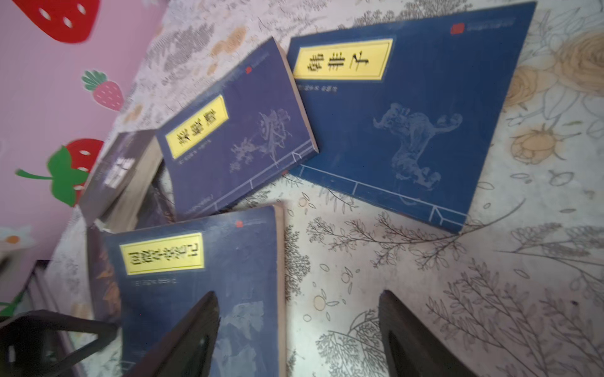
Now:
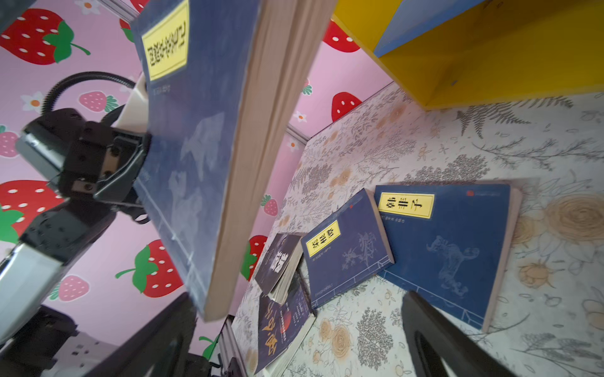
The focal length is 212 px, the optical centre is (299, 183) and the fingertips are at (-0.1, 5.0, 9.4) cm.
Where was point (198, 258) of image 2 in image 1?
out of view
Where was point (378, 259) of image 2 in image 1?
[294, 147]
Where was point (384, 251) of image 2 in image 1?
[305, 135]
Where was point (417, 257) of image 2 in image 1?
[358, 140]
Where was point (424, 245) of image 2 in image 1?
[369, 121]
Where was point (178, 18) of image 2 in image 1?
out of view
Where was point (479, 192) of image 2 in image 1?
[475, 24]
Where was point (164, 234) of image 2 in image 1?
out of view
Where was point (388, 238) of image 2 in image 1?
[308, 118]
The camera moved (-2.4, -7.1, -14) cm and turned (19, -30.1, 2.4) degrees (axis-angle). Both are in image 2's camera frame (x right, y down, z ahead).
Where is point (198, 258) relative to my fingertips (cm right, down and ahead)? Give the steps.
Match in image 1: out of view, so can't triangulate
Estimated depth ≈ 6.8 cm
Right of the camera ≈ -3.2 cm
Down from the camera ≈ 2.2 cm
From the fingertips = (right, down, depth) - fingertips = (-3.2, 2.2, 6.8) - (-0.1, 5.0, 9.4) = (-3.1, -2.8, -2.6) cm
Would the fingertips close on that exact spot? no
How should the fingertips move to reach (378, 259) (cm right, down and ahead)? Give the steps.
Match in image 1: (294, 147)
Lens distortion: small, but non-square pixels can throw off triangulation
Estimated depth ≈ 29.6 cm
Right of the camera ≈ 11.2 cm
Down from the camera ≈ 9.9 cm
From the fingertips = (right, down, depth) - fingertips = (11.2, 9.9, 29.6) - (-0.1, 5.0, 9.4) = (11.3, 4.9, 20.2) cm
Would the fingertips close on that exact spot? no
